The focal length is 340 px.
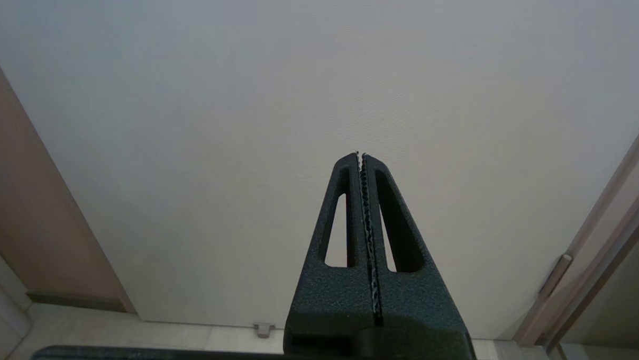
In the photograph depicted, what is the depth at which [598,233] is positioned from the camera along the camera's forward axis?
21.34 inches

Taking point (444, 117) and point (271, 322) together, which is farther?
point (271, 322)

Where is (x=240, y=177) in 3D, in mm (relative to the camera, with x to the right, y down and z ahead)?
(-129, -4, 561)

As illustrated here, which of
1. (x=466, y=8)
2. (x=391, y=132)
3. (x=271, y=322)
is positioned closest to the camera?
(x=466, y=8)

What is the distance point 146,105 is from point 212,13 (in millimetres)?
176

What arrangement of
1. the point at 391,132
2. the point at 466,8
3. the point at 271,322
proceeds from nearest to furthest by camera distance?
the point at 466,8, the point at 391,132, the point at 271,322

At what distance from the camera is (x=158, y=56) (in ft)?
1.495

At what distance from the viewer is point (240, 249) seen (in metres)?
0.670

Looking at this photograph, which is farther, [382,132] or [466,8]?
[382,132]

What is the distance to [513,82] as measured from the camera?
0.426 meters

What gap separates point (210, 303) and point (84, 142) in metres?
0.447

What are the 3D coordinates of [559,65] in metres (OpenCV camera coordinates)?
(0.297, -0.141, 0.408)

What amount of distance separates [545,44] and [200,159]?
50.2 centimetres

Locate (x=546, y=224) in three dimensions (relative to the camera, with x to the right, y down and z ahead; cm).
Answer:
(38.4, 7.6, 55.8)

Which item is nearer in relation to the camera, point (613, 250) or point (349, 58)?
point (349, 58)

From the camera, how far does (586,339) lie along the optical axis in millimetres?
767

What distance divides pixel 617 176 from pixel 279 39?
0.519 meters

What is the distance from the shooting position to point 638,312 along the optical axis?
66.9 cm

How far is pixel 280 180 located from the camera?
1.825 feet

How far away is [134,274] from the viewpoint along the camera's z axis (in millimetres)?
756

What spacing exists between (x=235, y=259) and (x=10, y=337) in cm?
60.8

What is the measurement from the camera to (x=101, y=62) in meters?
0.469

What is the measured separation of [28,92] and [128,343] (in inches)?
24.57
